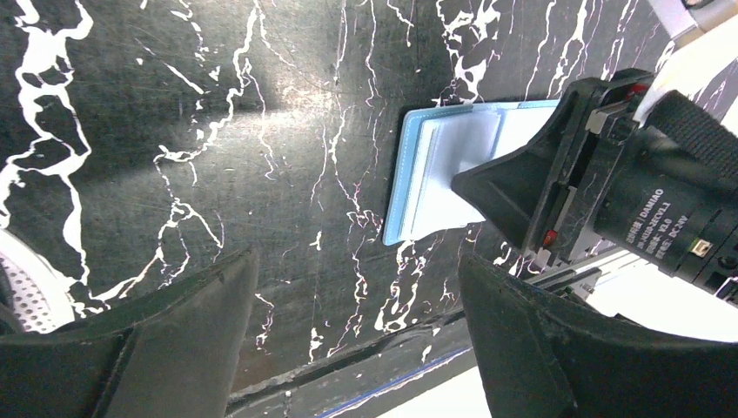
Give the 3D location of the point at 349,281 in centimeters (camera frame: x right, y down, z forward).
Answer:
(-1.0, 5.3, 29.3)

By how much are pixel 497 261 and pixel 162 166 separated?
0.333m

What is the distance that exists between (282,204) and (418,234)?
0.383 ft

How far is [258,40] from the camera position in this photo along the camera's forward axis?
0.171 m

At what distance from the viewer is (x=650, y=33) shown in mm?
321

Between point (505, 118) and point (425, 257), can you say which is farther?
point (425, 257)

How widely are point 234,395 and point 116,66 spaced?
0.826 ft

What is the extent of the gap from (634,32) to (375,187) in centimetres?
26.0

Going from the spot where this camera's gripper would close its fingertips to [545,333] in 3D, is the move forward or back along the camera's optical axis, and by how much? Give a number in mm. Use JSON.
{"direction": "back", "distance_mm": 70}

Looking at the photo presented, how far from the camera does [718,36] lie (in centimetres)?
14.5

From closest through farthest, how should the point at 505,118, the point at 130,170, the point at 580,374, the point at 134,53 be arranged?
the point at 580,374 < the point at 134,53 < the point at 130,170 < the point at 505,118

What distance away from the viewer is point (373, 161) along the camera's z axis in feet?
0.795

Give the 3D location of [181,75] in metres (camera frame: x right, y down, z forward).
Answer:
(-0.079, -0.060, 0.163)

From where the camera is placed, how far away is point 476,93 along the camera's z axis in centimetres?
25.6

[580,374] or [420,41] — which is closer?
[580,374]

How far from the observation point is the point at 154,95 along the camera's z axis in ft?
0.531

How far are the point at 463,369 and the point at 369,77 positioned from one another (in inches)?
17.04

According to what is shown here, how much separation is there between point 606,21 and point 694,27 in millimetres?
169

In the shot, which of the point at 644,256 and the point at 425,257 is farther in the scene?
the point at 425,257

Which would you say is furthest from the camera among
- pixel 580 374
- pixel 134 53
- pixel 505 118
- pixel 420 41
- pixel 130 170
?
pixel 505 118

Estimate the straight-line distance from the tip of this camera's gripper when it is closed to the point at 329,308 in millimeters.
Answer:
161

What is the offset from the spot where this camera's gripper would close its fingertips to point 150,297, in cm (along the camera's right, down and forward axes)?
(-5.1, 0.4, -5.5)

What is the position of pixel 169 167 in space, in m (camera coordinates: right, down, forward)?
(-0.093, -0.022, 0.181)

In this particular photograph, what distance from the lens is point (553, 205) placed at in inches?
7.85

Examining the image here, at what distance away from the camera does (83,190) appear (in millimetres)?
167

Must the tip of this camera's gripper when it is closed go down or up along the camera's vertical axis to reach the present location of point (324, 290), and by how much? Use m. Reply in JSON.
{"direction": "down", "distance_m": 0.041}

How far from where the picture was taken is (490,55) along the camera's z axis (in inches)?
9.61
